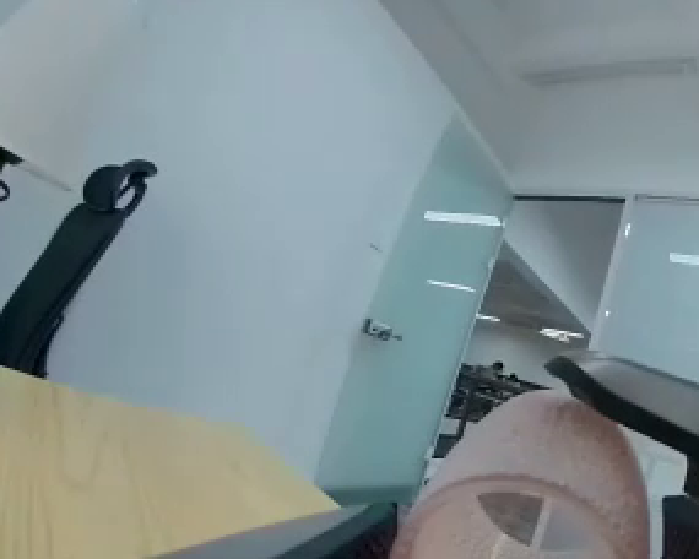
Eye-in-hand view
The spot at (374, 305) and the spot at (263, 378): which one is nearer to the camera? Use a full sentence.
Of the two, the spot at (374, 305) and the spot at (263, 378), the one nearest the camera is the spot at (263, 378).
Not the pixel distance, the real one: how far is the spot at (354, 104) from the spot at (374, 305), in meters? Reply in plain English.
Straight-line distance, the spot at (354, 104) to the spot at (374, 305): 0.98 m.
Let me know how far beyond the spot at (685, 300) the spot at (459, 23) sits along the viewing direction. (Unit: meters) Use a full sentence.
How much farther the spot at (459, 23) is than the spot at (685, 300) from the camera: 0.88 m.
Give the depth of the spot at (307, 20) relative to the camera. (Unit: meters) Use a full sentence.
Looking through the camera, the spot at (307, 20) is about 1.59 m away.
How far into the scene is the spot at (187, 405), counting from the camera, in meters? Use a full sentence.
The spot at (187, 405) is at a depth of 1.49 m.
If I drew a straight line from the spot at (307, 20) to the spot at (459, 23), how long would it be, in meters? Use a full sentence.
Measured point to point, the spot at (307, 20) and the spot at (459, 23) are 1.21 m apart.
Give an estimate of the distance between the spot at (263, 378) and the spot at (187, 405). (Unit: meters) Use a full sentence.
The straight-line distance between the spot at (263, 378) and the spot at (187, 405) is 0.32 m.
